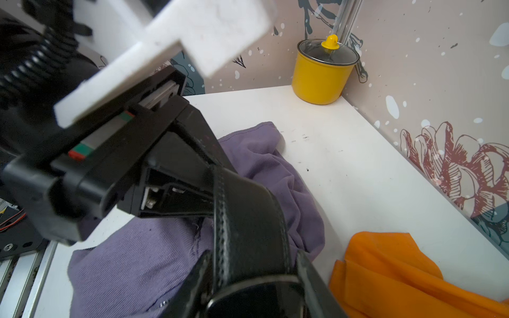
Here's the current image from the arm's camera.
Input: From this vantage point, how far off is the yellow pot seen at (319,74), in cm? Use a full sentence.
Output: The estimated depth of the yellow pot seen at (319,74) from the camera is 48.1 cm.
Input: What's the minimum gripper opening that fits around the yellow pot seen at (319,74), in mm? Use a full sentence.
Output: The yellow pot seen at (319,74) is approximately 160 mm in width.
